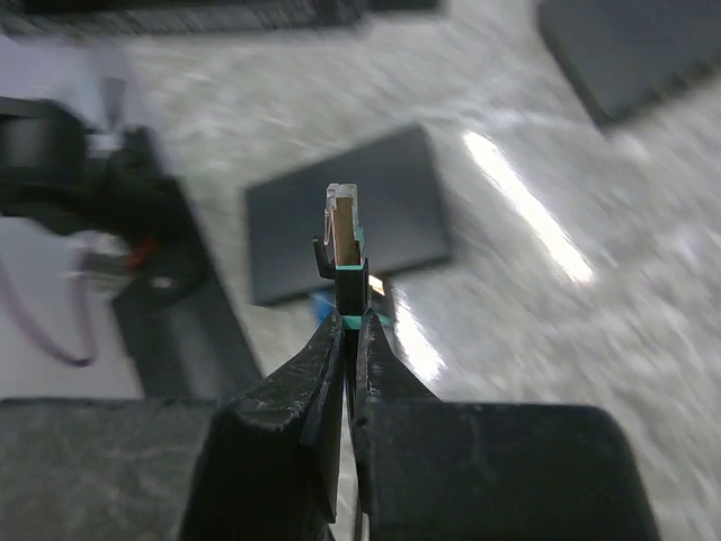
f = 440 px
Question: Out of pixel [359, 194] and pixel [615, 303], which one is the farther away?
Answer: The farther one is pixel [359, 194].

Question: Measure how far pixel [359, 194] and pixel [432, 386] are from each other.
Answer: roughly 14.2 centimeters

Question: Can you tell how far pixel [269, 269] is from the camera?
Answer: 34.1 centimeters from the camera.

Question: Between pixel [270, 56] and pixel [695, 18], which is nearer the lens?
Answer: Pixel [695, 18] is nearer.

